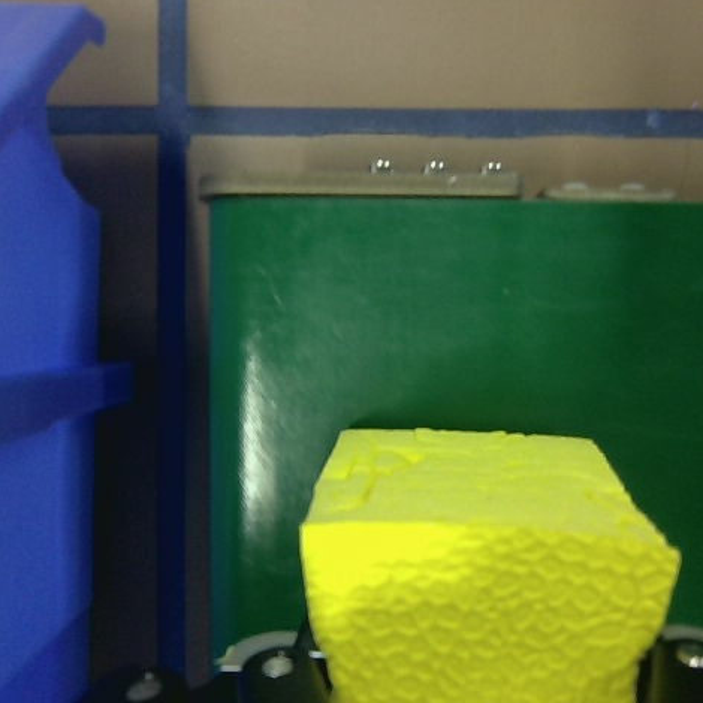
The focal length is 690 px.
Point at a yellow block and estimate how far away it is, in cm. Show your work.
Position in the image: (483, 567)
Endpoints: (304, 566), (678, 566)
Size in pixels = 678 - 304 = 374 px
Physical size ~ 6.8 cm
Distance = focal length * physical size / size in pixels = 690 * 6.8 / 374 = 12.5 cm
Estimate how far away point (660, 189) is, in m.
0.236
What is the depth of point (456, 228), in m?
0.172
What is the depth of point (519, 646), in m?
0.128
